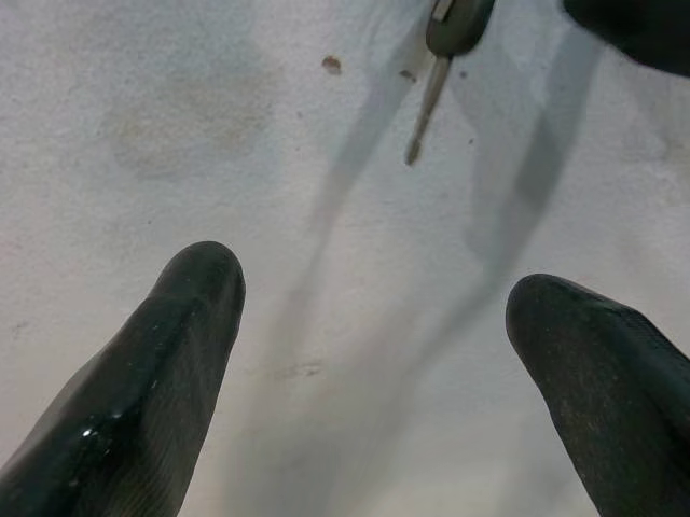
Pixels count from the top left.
camera to point column 510, row 147 distance pls
A. 22.9 cm
B. 10.9 cm
-> A
Point column 309, row 77 is how far from the camera?
A. 19.3 cm
B. 8.7 cm
C. 12.9 cm
-> A
Tell me the distance from the camera to point column 55, row 94.
A. 31.7 cm
B. 17.9 cm
-> B
Camera distance of point column 133, row 365?
A. 10.2 cm
B. 6.0 cm
C. 3.6 cm
-> B
i need the depth for point column 228, row 45
A. 18.0 cm
B. 34.2 cm
C. 9.5 cm
-> A
How far from the camera would you say point column 606, row 159 is?
A. 34.1 cm
B. 47.9 cm
C. 24.3 cm
-> C
